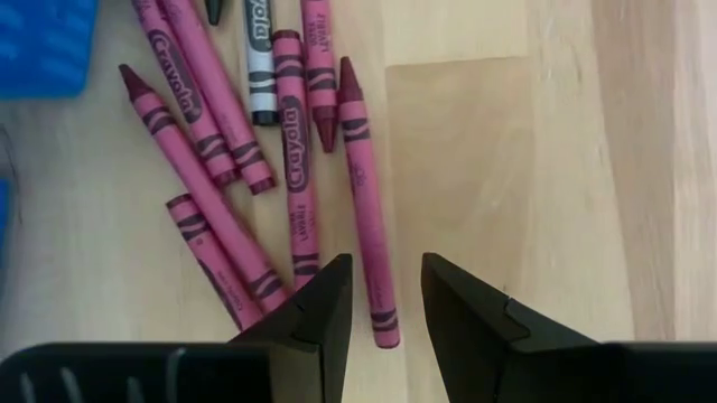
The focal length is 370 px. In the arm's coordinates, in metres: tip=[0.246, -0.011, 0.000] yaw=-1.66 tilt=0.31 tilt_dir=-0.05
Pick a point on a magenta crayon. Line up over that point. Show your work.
Magenta crayon: at (287, 39)
Where the gripper would land: (388, 261)
Gap right in the image ~ -0.031 m
Gap up in the image ~ 0.067 m
Image right, in the arm's axes = (cos(yaw), sin(yaw)) = (cos(-1.66), sin(-1.66)) = (-0.089, -0.996)
Image up, in the arm's axes = (-sin(yaw), cos(yaw)) = (0.996, -0.089)
Move = gap right * image right + gap up * image up = -0.031 * (-0.089, -0.996) + 0.067 * (0.996, -0.089) = (0.069, 0.025) m
Goal = tip + move = (0.246, -0.011) + (0.069, 0.025) = (0.315, 0.014) m
Length of the move = sqrt(0.069**2 + 0.025**2) = 0.073 m
Lined up to begin with (within 0.02 m)? 0.073 >= 0.02, so no
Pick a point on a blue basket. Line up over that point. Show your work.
Blue basket: at (46, 26)
Where the gripper would land: (388, 261)
Gap right in the image ~ -0.090 m
Gap up in the image ~ 0.064 m
Image right, in the arm's axes = (cos(yaw), sin(yaw)) = (cos(-1.66), sin(-1.66)) = (-0.089, -0.996)
Image up, in the arm's axes = (-sin(yaw), cos(yaw)) = (0.996, -0.089)
Move = gap right * image right + gap up * image up = -0.090 * (-0.089, -0.996) + 0.064 * (0.996, -0.089) = (0.072, 0.084) m
Goal = tip + move = (0.246, -0.011) + (0.072, 0.084) = (0.318, 0.073) m
Length of the move = sqrt(0.072**2 + 0.084**2) = 0.111 m
Lined up to begin with (within 0.02 m)? 0.111 >= 0.02, so no
